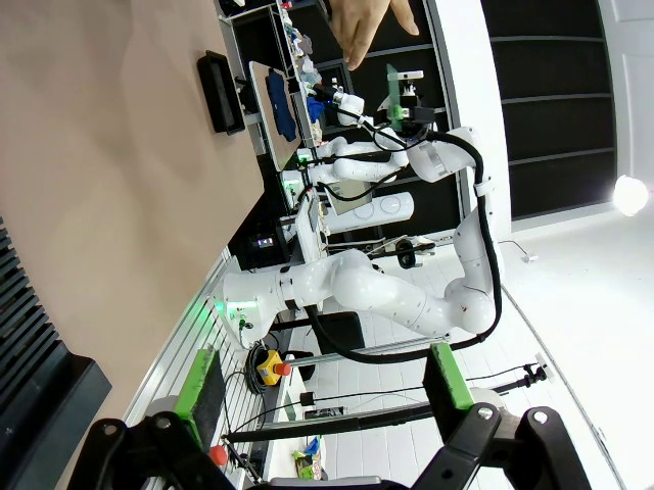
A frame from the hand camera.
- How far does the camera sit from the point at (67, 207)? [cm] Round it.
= 28
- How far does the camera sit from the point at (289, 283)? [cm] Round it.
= 92
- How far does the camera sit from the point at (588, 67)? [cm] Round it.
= 399
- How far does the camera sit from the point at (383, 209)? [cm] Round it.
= 441
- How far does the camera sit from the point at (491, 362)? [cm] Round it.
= 292
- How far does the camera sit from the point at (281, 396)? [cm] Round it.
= 108
